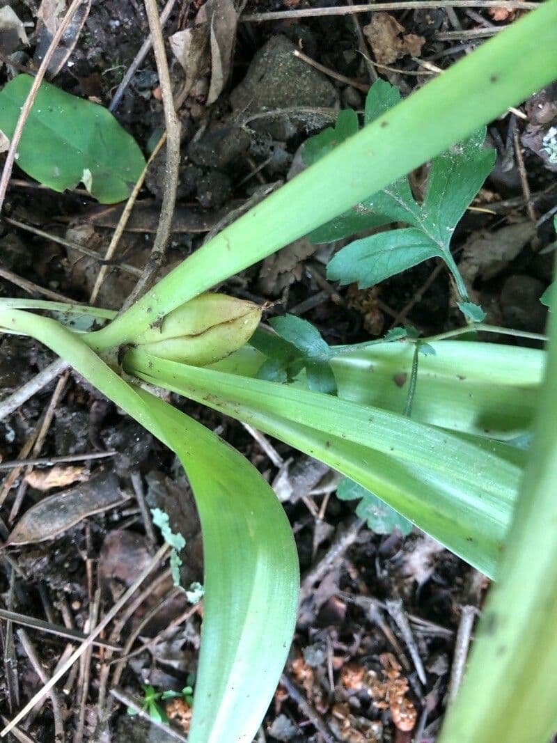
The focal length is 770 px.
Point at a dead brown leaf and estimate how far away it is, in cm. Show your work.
Position in the image: (191, 51)
Edge pixels: (190, 89), (191, 26)
Span in pixels = sqrt((191 - 190)**2 + (89 - 26)**2) = 63 px
Physical span ~ 1.7 cm
Depth = focal length * physical span / span in pixels = 770 * 1.7 / 63 = 20.8 cm
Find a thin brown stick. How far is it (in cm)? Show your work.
Position in the image: (123, 223)
Edge pixels: (90, 303), (165, 132)
Span in pixels = sqrt((165 - 90)**2 + (303 - 132)**2) = 187 px
Physical span ~ 5.1 cm
Depth = focal length * physical span / span in pixels = 770 * 5.1 / 187 = 21.0 cm
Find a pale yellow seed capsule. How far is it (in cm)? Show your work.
Position in the image: (202, 329)
Edge pixels: (140, 347), (260, 313)
Span in pixels = sqrt((260 - 140)**2 + (347 - 313)**2) = 125 px
Physical span ~ 2.8 cm
Depth = focal length * physical span / span in pixels = 770 * 2.8 / 125 = 17.2 cm
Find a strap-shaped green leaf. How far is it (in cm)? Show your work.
Position in the image: (371, 454)
Edge pixels: (131, 353), (508, 513)
Span in pixels = sqrt((508 - 131)**2 + (513 - 353)**2) = 410 px
Physical span ~ 9.0 cm
Depth = focal length * physical span / span in pixels = 770 * 9.0 / 410 = 16.9 cm
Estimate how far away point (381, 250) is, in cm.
17.0
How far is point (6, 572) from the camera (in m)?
0.21
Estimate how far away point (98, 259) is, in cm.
20.8
